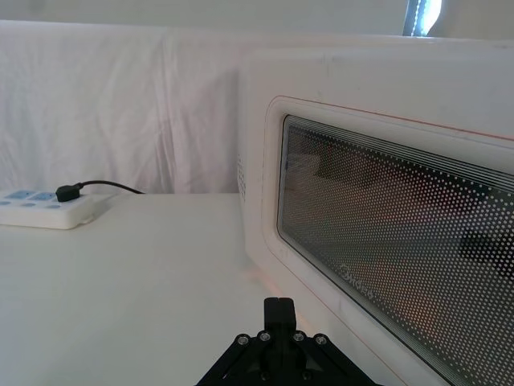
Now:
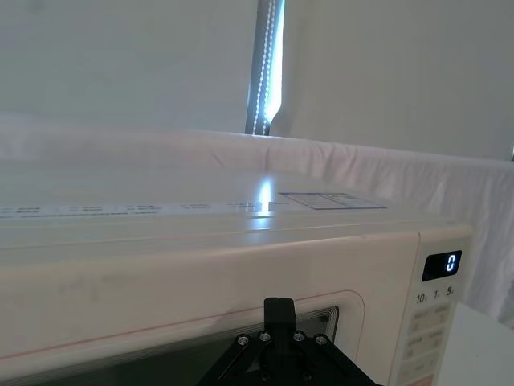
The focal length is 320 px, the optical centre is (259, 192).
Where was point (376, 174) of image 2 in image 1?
out of view
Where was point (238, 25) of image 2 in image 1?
out of view
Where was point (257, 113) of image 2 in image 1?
[415, 25]
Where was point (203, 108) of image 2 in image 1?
[365, 24]
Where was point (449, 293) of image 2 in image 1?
out of view
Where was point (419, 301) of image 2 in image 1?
out of view
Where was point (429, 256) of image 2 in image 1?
out of view
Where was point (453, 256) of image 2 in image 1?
out of view
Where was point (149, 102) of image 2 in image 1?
[322, 22]
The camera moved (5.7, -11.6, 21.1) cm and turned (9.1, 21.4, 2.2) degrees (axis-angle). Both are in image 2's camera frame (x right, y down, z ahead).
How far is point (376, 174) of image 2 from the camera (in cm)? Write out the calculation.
In image 1: out of view, so can't triangulate
Depth ≈ 68.7 cm
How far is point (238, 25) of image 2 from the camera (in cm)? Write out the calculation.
In image 1: out of view, so can't triangulate
Depth ≈ 70.8 cm
